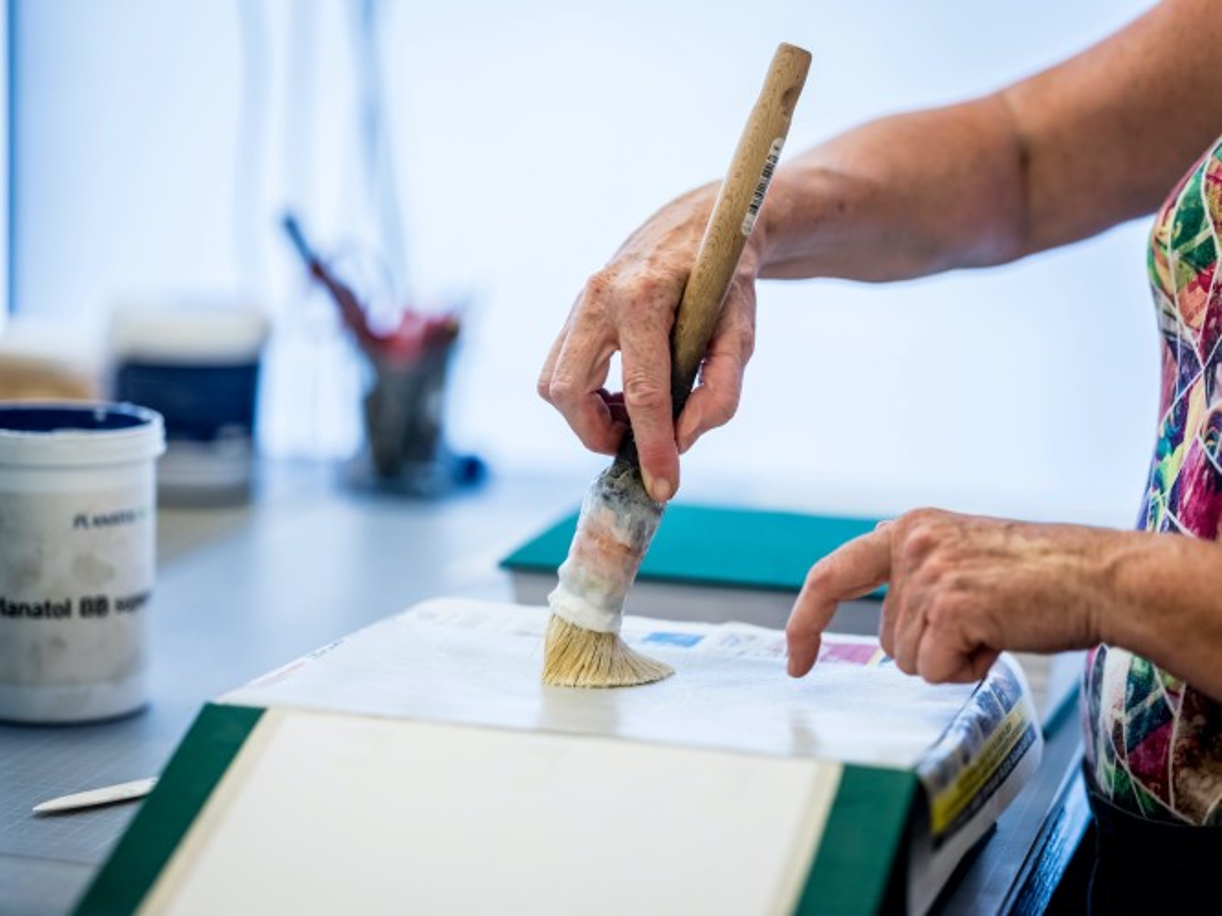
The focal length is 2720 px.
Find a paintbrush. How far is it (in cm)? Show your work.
Location: (620, 484)
Edges: (570, 682), (790, 44)
Size in the image = √((790 - 570)² + (682 - 44)²) = 675 px
Real size ≈ 28.5 cm
Distance from the camera = focal length × real size / size in the image = 2720 × 28.5 / 675 = 114.8 cm
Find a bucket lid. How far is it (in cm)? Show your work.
Location: (187, 332)
Edges: (110, 332), (266, 334)
Size in the image = √((266 - 110)² + (334 - 332)²) = 156 px
Real size ≈ 10.0 cm
Distance from the camera = focal length × real size / size in the image = 2720 × 10.0 / 156 = 174.4 cm
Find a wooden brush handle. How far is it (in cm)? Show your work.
Location: (733, 217)
Edges: (675, 414), (796, 48)
Size in the image = √((796 - 675)² + (414 - 48)²) = 385 px
Real size ≈ 16.1 cm
Distance from the camera = focal length × real size / size in the image = 2720 × 16.1 / 385 = 113.7 cm
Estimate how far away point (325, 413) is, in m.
2.199
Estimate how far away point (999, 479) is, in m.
2.114
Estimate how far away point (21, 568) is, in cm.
127.6
